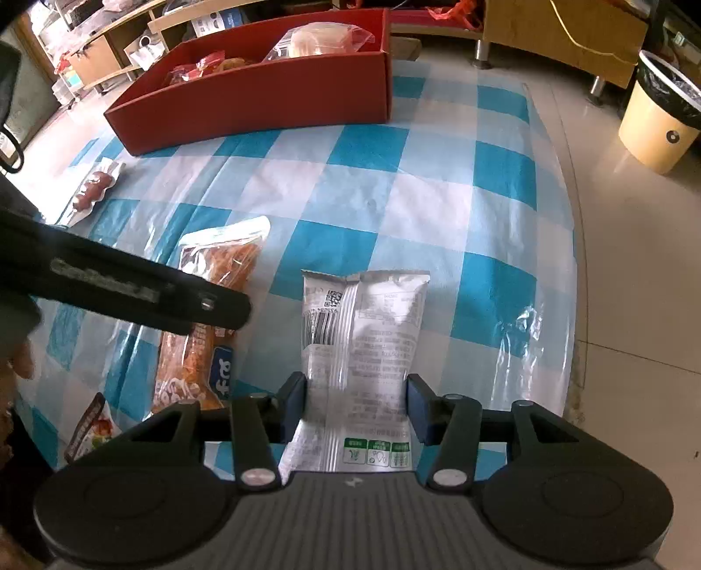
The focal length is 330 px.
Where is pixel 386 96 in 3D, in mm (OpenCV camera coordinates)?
(26, -163, 217)

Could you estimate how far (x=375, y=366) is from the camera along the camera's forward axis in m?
0.136

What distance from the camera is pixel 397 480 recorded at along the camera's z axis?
0.056 metres

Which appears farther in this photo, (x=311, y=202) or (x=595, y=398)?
(x=595, y=398)

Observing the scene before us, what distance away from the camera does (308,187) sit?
221mm

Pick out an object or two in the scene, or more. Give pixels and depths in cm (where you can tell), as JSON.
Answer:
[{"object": "sausage packet", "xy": [94, 187], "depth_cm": 24.6}, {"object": "red box", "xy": [263, 101], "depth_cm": 22.4}, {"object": "lined waste bin", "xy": [662, 123]}, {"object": "white snack packet", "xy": [364, 351], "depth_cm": 13.9}]

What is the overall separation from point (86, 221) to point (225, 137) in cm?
17.1

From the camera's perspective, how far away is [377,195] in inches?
8.34

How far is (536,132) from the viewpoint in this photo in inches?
9.39

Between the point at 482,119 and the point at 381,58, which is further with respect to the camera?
the point at 482,119

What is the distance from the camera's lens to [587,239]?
476 millimetres

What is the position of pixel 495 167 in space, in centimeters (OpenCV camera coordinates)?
(10.7, -10.4, 21.4)

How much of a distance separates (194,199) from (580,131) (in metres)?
0.871

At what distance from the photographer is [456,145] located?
226 mm

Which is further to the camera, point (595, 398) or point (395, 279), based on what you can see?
point (595, 398)

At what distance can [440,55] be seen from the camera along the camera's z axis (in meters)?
0.753

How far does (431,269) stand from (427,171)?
0.265ft

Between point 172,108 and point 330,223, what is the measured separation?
194 mm
